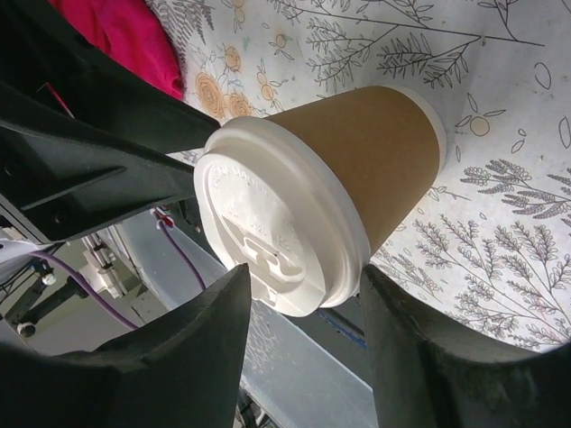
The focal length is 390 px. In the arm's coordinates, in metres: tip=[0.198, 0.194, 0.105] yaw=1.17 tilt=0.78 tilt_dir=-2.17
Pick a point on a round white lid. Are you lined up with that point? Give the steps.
Round white lid: at (282, 225)
Spot straight below the gripper: (304, 268)
Error right in the picture ≈ -0.006 m
Error up in the picture ≈ 0.021 m
Picture right, in the arm's axes = (cos(yaw), sin(yaw)) = (cos(1.17), sin(1.17)) = (0.390, 0.921)
Picture up, in the arm's axes = (-sin(yaw), cos(yaw)) = (-0.921, 0.390)
Move = error right × picture right + error up × picture up = -0.006 × (0.390, 0.921) + 0.021 × (-0.921, 0.390) = (-0.022, 0.003) m
Goal = tip + move = (0.198, 0.194) + (-0.022, 0.003) = (0.176, 0.197) m
Distance to move = √((-0.022)² + 0.003²) = 0.022 m
Lined up (within 0.02 m)? 0.022 ≥ 0.02, so no
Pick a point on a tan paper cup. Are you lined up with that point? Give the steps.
Tan paper cup: at (315, 175)
Spot straight below the gripper: (304, 268)
Error right in the picture ≈ -0.002 m
Error up in the picture ≈ 0.038 m
Picture right, in the arm's axes = (cos(yaw), sin(yaw)) = (cos(1.17), sin(1.17)) = (0.390, 0.921)
Picture up, in the arm's axes = (-sin(yaw), cos(yaw)) = (-0.921, 0.390)
Move = error right × picture right + error up × picture up = -0.002 × (0.390, 0.921) + 0.038 × (-0.921, 0.390) = (-0.036, 0.013) m
Goal = tip + move = (0.198, 0.194) + (-0.036, 0.013) = (0.162, 0.207) m
Distance to move = √((-0.036)² + 0.013²) = 0.038 m
Lined up (within 0.02 m)? 0.038 ≥ 0.02, so no
